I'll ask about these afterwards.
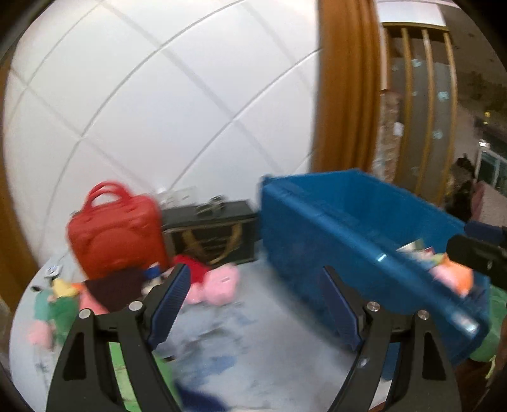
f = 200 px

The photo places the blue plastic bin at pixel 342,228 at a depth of 11.1 in.
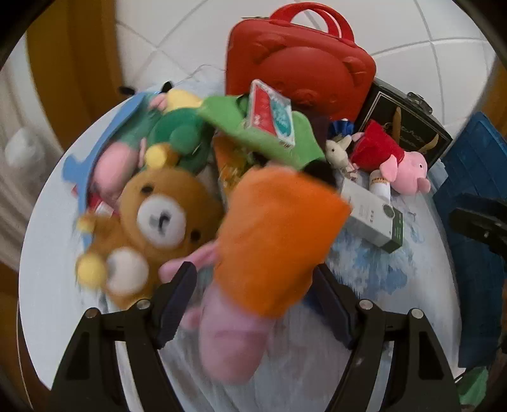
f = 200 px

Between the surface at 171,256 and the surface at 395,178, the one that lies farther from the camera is the surface at 395,178.
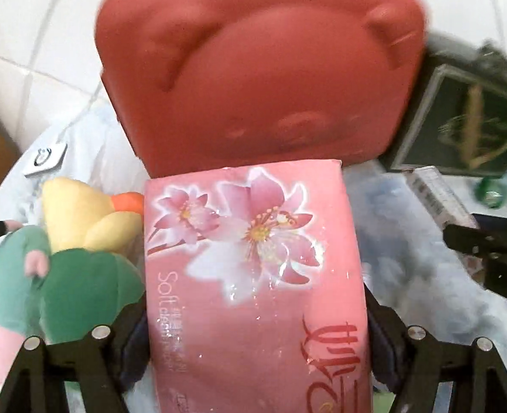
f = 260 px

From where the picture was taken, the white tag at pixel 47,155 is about 13.7 in away.
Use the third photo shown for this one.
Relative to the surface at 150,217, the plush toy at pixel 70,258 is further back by 2.4 in.
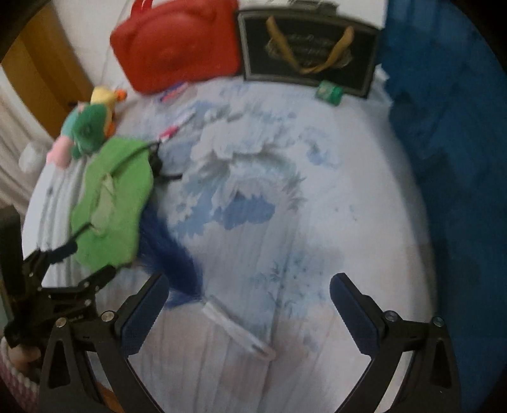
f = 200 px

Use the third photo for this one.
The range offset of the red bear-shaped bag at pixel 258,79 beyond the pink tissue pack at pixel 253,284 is 3.8 in.
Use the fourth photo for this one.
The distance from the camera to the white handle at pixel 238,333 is 6.3 in.
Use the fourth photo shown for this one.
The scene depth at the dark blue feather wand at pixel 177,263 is 7.7 in.
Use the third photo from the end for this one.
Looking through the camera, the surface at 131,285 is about 5.5 in away.
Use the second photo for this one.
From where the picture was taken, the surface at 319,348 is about 7.2 in away.
